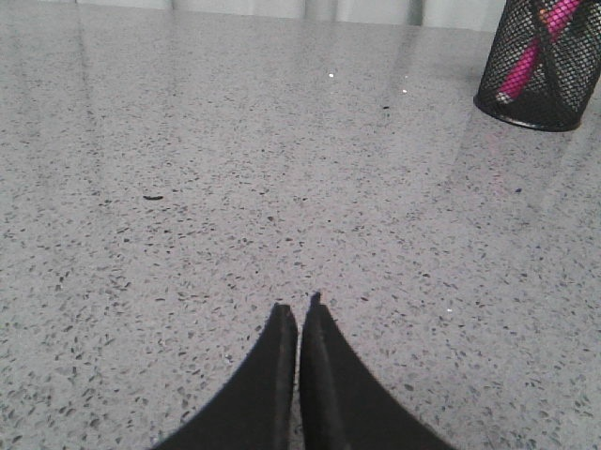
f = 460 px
**Question:** Give me the depth of the spot at (258, 397). Give it in metres. No need to be exact. Just the number.
**Answer:** 0.07

**Question:** Please estimate how far the spot at (137, 257) lies from the spot at (258, 397). Give it in metres. No need to be exact. Just the number.
**Answer:** 0.13

**Question:** whats closer to the camera the spot at (359, 366) or the spot at (356, 241)
**Answer:** spot at (359, 366)

**Question:** Distance between the spot at (157, 355) and the spot at (356, 241) please
Give it in metres. No need to be exact. Just the number.
**Answer:** 0.10

**Question:** Say the depth of the spot at (440, 258). Give it in metres. No need to be exact. Just the number.
**Answer:** 0.21

**Question:** distance from camera to the spot at (157, 355), in metres? No need to be exact. Just the number.
**Answer:** 0.15

**Question:** How far is the spot at (441, 298) from where the picture was taken, in metres? No need to be exact. Just the number.
**Answer:** 0.19

